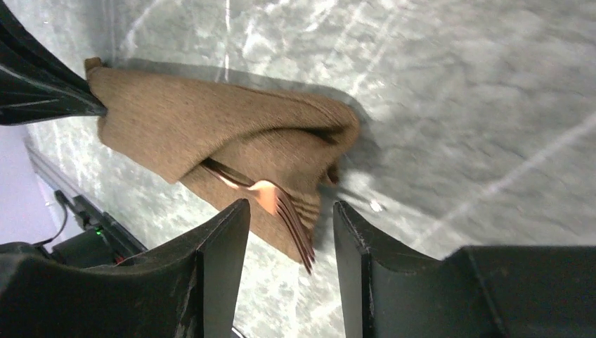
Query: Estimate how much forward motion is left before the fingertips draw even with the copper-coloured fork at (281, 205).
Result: Around 0.6 in.
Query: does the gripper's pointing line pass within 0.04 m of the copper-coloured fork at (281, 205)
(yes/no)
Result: Yes.
